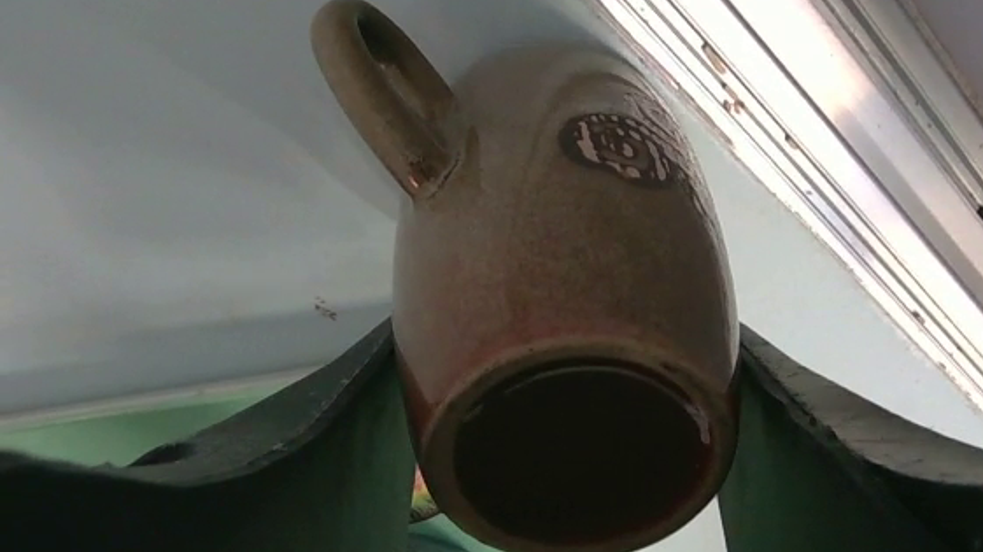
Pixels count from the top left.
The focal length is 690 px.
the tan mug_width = 5.7 centimeters
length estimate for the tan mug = 9.9 centimeters
